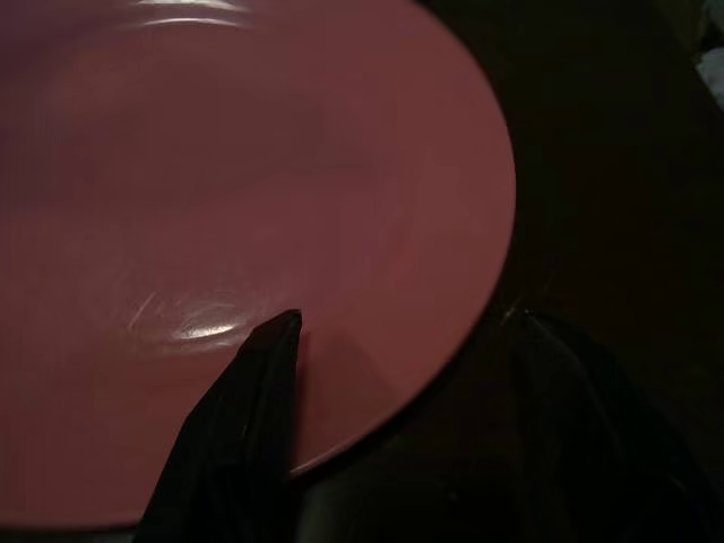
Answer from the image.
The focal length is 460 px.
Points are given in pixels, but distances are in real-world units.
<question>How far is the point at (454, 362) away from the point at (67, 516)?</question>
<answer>In the real scene, the point at (454, 362) and the point at (67, 516) are separated by 9.3 cm, point to point.</answer>
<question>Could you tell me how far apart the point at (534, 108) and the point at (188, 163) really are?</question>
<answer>The direct distance between the point at (534, 108) and the point at (188, 163) works out to 13.8 cm.</answer>
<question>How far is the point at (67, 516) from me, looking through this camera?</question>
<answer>The camera is separated from the point at (67, 516) by 8.6 cm.</answer>
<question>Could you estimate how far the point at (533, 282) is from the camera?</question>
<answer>The estimated depth of the point at (533, 282) from the camera is 14.3 cm.</answer>
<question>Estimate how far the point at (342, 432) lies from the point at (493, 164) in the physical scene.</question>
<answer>distance from the point at (493, 164) to the point at (342, 432) is roughly 9.2 cm</answer>
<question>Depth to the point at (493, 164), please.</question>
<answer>The distance between the lens and the point at (493, 164) is 14.2 cm.</answer>
